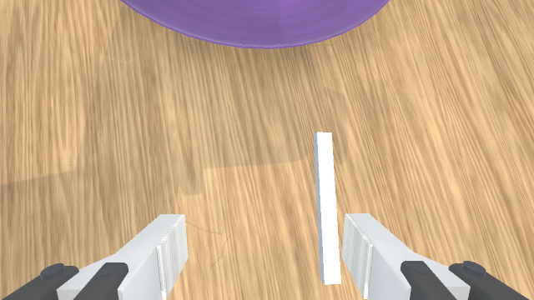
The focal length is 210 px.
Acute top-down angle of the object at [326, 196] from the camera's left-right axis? 90 degrees
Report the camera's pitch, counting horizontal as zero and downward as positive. 78 degrees
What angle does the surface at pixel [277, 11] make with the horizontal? 13 degrees
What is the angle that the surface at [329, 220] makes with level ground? 0 degrees
